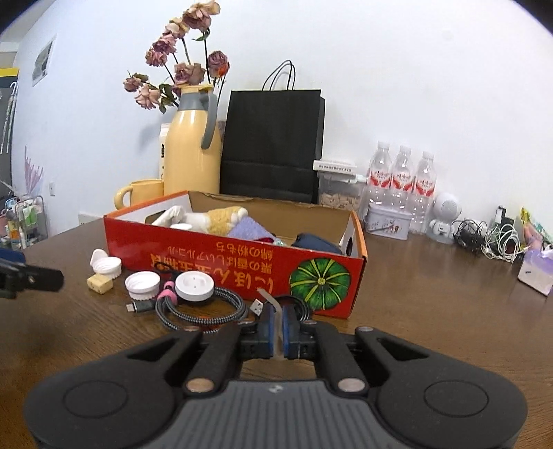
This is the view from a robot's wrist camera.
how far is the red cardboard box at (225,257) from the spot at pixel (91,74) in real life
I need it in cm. about 134.1 cm
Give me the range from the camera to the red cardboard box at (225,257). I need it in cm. about 25.8 cm
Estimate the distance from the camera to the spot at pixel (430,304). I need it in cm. about 28.9 cm
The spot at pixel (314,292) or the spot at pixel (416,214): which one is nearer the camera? the spot at pixel (314,292)
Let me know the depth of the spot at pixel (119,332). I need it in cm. about 19.7 cm
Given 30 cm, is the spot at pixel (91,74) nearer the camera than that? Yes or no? no
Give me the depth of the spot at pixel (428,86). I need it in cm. about 51.3 cm
